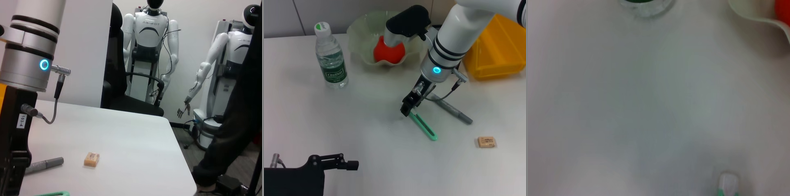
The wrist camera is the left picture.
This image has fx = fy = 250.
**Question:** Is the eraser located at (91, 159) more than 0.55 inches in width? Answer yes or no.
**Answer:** yes

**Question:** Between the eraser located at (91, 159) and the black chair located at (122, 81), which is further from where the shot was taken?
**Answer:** black chair

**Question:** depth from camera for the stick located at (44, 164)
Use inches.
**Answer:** 16.7

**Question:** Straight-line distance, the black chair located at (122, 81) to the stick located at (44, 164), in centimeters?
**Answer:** 166.6

